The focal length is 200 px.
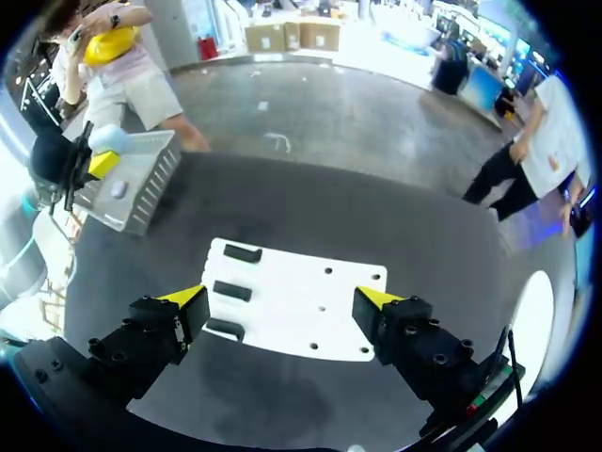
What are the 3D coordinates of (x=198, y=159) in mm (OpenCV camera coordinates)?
(-207, -136, 406)

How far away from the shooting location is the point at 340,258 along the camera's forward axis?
30.9 centimetres

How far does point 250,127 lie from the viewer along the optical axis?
1.49 metres

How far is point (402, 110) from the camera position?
4.976ft

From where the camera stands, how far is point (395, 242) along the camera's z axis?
0.31 meters

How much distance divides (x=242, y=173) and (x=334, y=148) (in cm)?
113.2

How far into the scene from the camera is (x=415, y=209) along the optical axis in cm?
33.4

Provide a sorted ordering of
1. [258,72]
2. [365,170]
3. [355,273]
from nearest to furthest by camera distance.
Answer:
[355,273]
[365,170]
[258,72]

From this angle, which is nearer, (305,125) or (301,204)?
(301,204)

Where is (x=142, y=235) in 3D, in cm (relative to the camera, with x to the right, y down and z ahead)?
(-30.3, 3.4, 33.1)

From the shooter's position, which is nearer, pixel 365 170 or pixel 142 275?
pixel 142 275

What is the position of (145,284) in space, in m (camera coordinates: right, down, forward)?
(-0.276, 0.125, 0.295)

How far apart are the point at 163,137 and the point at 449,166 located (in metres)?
1.86

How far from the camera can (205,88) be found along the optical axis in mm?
1896

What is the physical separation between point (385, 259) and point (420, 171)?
1305 millimetres

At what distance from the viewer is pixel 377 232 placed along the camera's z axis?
0.32 metres

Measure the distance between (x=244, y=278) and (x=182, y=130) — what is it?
85.1 centimetres

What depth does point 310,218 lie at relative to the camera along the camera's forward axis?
33.8 cm

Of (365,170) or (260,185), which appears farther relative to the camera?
(365,170)

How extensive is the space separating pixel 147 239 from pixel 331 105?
69.41 inches

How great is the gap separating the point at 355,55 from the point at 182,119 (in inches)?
97.96

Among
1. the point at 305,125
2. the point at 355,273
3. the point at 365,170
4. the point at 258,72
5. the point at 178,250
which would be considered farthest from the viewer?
the point at 258,72

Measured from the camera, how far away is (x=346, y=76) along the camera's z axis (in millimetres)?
1808
